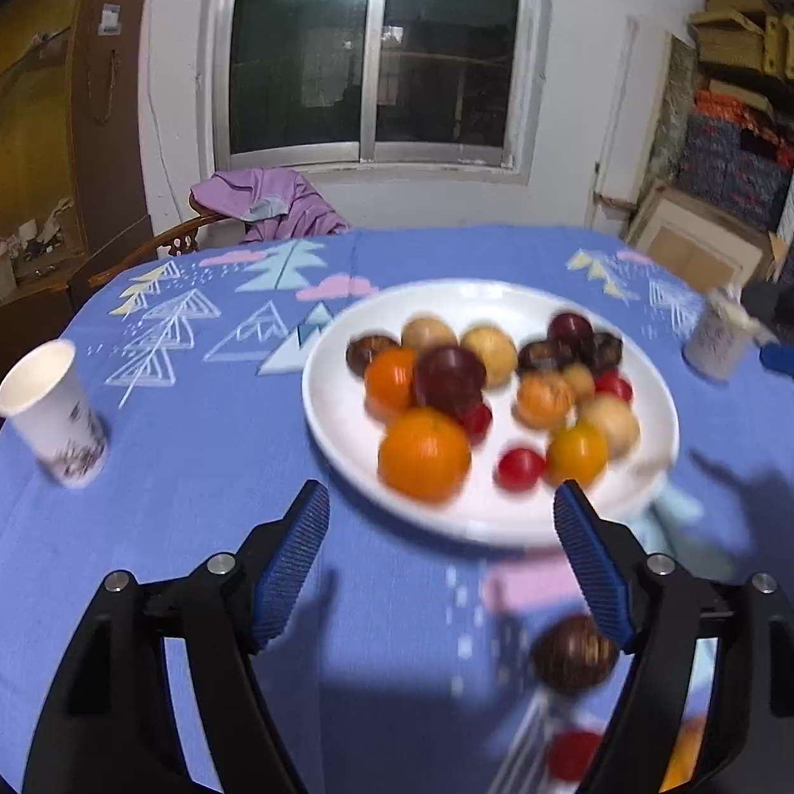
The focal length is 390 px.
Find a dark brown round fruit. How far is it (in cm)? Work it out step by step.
Position in the image: (360, 353)
Edges: (348, 365), (386, 334)
Size in pixels = √((386 - 348)² + (365 - 334)²) = 49 px
Real size ≈ 3.5 cm
Depth = focal length · real size / size in pixels = 390 · 3.5 / 49 = 27.9 cm
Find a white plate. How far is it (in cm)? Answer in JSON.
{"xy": [356, 435], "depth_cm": 23.4}
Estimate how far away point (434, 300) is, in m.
0.337
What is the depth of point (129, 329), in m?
0.320
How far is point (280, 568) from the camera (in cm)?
7.7
